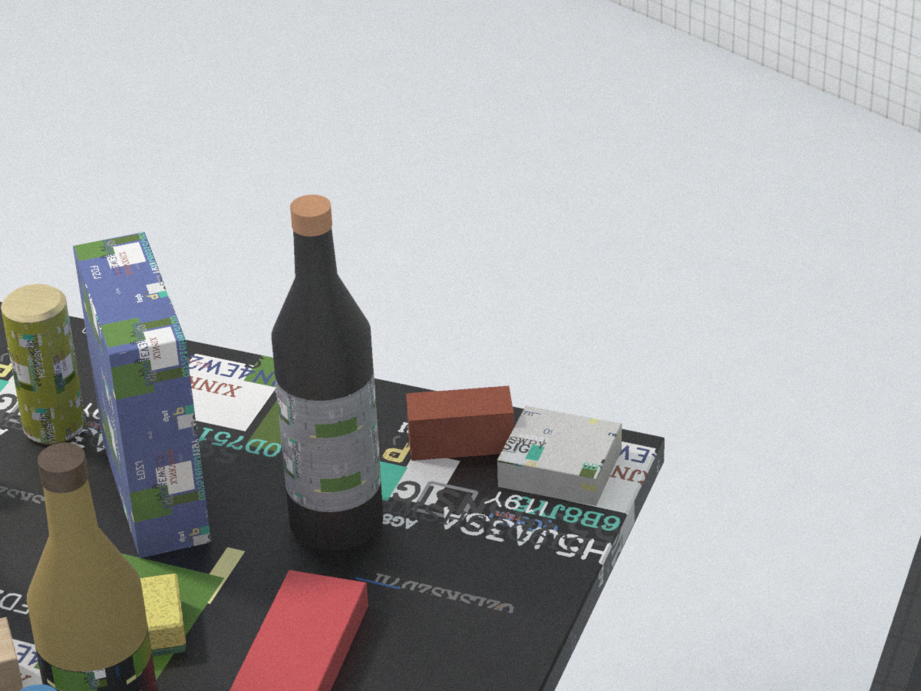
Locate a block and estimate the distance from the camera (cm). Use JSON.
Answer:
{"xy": [459, 422], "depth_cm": 194.3}

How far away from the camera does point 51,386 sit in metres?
1.956

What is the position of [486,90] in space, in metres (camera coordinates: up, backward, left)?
(0.460, -4.257, -0.048)

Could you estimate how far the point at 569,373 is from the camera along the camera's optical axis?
357.0 centimetres

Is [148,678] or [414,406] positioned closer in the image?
[148,678]

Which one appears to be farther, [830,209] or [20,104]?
[20,104]

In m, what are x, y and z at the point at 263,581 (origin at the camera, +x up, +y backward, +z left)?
(-0.185, -1.849, 0.154)

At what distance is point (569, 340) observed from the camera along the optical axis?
363.8cm

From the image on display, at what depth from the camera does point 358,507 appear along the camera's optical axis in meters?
1.857

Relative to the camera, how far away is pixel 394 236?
388.4cm

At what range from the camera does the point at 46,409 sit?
1969 millimetres

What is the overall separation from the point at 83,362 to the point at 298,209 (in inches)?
17.27

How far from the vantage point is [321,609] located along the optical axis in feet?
5.851

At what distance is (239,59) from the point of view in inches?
172.31

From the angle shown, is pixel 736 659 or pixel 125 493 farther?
pixel 736 659

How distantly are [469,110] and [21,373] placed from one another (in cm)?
232.3

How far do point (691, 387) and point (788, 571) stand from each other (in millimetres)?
426

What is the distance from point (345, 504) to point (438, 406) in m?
0.145

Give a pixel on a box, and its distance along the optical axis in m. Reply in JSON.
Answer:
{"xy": [143, 393], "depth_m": 1.784}
